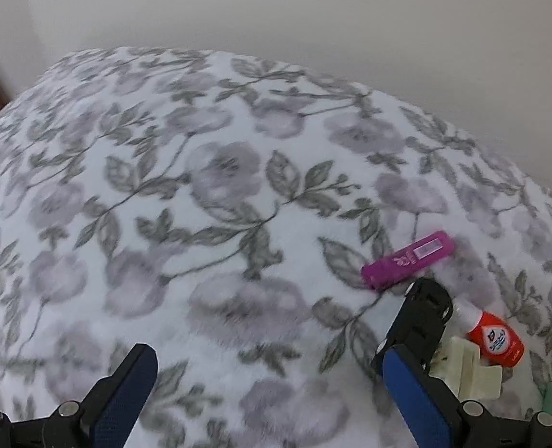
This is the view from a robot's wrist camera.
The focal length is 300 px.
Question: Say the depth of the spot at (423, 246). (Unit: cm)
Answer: Close to 19.9 centimetres.

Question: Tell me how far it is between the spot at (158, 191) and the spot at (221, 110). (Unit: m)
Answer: About 0.110 metres.

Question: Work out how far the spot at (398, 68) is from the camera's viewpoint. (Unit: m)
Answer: It's about 0.296 metres away.

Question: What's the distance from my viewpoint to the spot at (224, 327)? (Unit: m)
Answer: That's 0.175 metres.

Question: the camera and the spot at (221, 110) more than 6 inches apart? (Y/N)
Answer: Y.

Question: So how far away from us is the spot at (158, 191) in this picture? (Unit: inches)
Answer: Its depth is about 9.0 inches.

